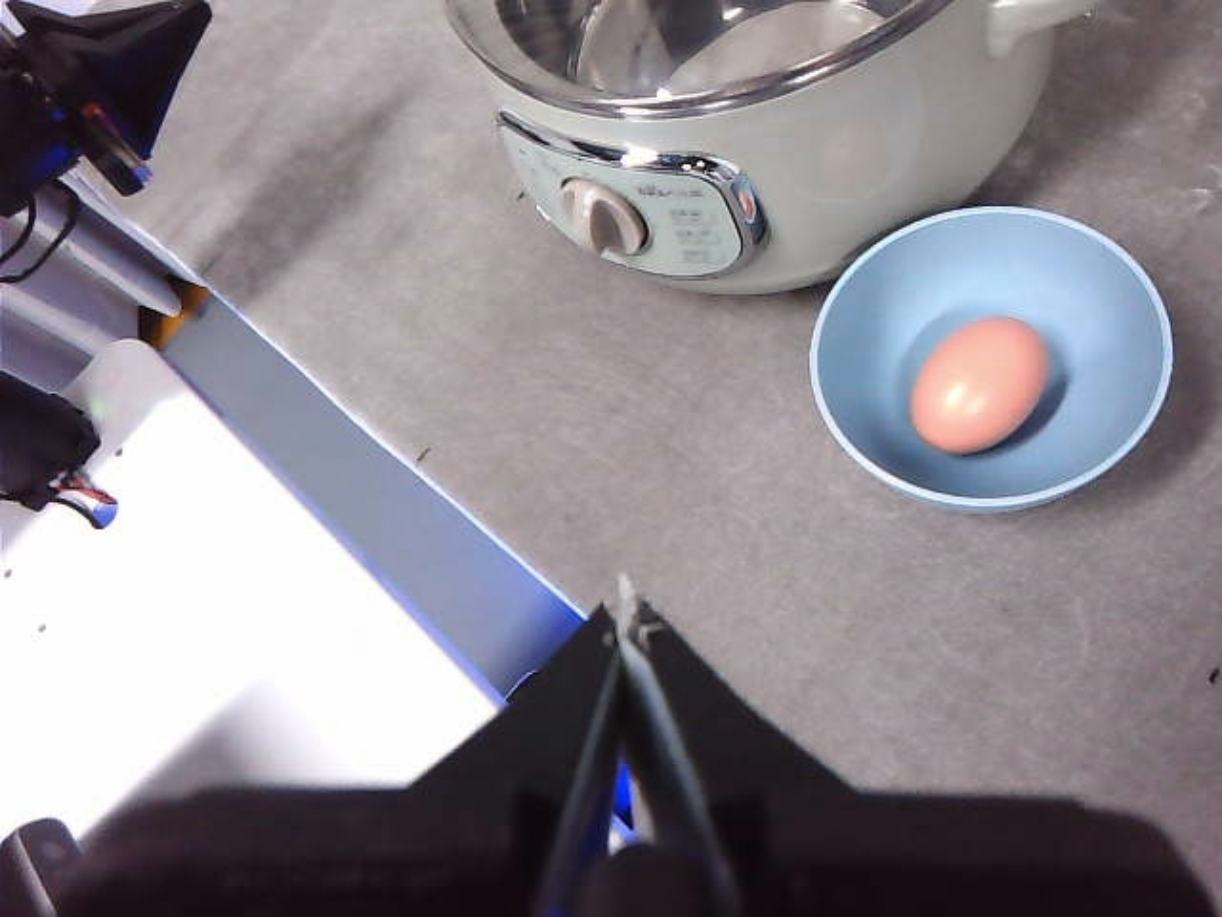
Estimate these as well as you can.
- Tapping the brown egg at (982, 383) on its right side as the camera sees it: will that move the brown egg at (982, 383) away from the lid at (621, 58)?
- No.
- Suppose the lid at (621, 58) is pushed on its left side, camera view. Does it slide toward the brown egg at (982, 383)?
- Yes.
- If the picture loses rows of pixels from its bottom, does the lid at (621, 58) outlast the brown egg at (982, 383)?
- Yes.
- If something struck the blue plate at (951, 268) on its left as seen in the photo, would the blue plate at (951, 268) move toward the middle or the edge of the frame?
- The edge.
